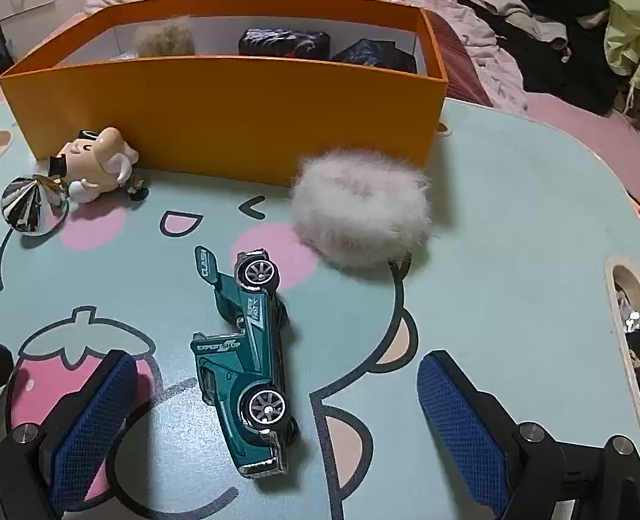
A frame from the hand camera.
The green toy car near column 255, row 361 sits 3.6 in from the camera.
Between the silver cone near column 29, row 205 and the tan puff near column 165, row 36, the more distant from the lens is the tan puff.
distance from the green toy car near column 255, row 361 to the cartoon figurine near column 99, row 162 is roughly 4.7 in
As the crow flies, the orange box near column 228, row 114 to the bench near column 517, row 271 is 5.6 in.
distance from the tan puff near column 165, row 36 to the silver cone near column 29, row 205 is roughly 4.6 in
The z-distance from the camera to the cartoon figurine near column 99, row 162 is 5.6 in.
The camera is separated from the white fluffy puff near column 361, row 214 by 5.2 in.
Measured from the camera, the point at column 219, row 87 is 5.2 in away.
